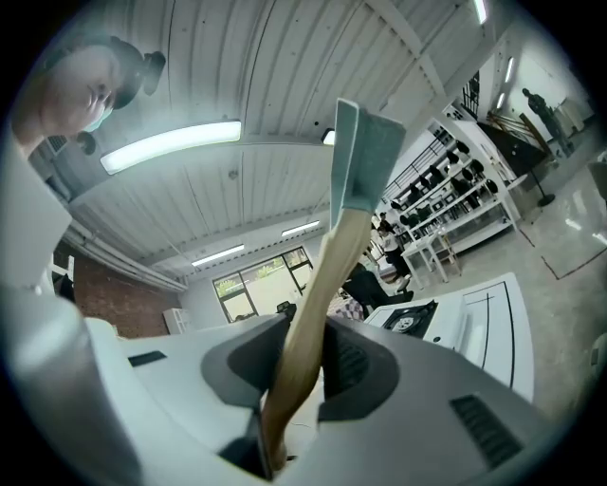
Q: what is distance of the point at (325, 194) to the camera
A rough figure will do. Reply in plain English.
A: Its depth is about 3.5 metres.
Q: Tell me the distance between the camera and the stove at pixel (414, 320). A rough figure will do. Reply in plain English.
A: I'd estimate 0.4 metres.
Q: depth of the point at (305, 196)
A rough figure will do. Reply in plain English.
A: That's 3.1 metres.
Q: Who's farther from the camera here, the point at (358, 294) or the point at (226, 236)? Reply in plain English.
A: The point at (226, 236) is farther.
Q: Does the point at (207, 278) sit beyond the 3 metres mark from the camera? Yes or no?
A: yes
Q: Which one's further back, the point at (289, 214) or the point at (173, 254)? Reply in plain English.
A: That would be the point at (289, 214).
